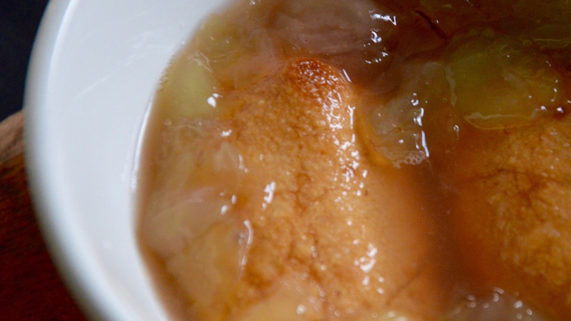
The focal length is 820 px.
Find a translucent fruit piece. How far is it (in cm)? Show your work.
Location: (503, 84)
Edge pixels: (449, 75), (564, 97)
Size in pixels = sqrt((564 - 449)**2 + (97 - 75)**2) = 117 px
True size ~ 2.1 cm
Depth = focal length * true size / size in pixels = 820 * 2.1 / 117 = 14.7 cm
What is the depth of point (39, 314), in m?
0.15
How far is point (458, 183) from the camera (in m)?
0.14
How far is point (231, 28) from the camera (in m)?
0.16
